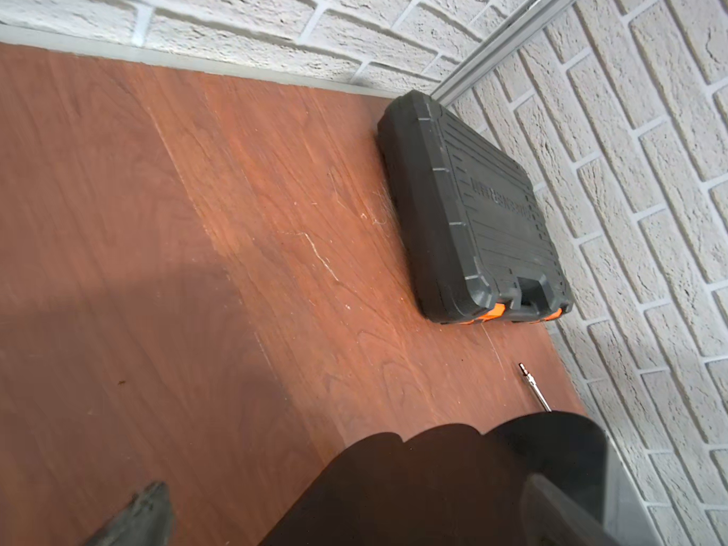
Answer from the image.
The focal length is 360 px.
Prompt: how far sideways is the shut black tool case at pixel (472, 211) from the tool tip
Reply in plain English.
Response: Taken left-right from the claw, the shut black tool case at pixel (472, 211) is located 14.5 centimetres to the right.

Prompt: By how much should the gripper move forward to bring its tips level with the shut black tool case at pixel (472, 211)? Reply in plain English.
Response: Along the tool axis, the shut black tool case at pixel (472, 211) sits beyond the tool tip by 35.2 centimetres.

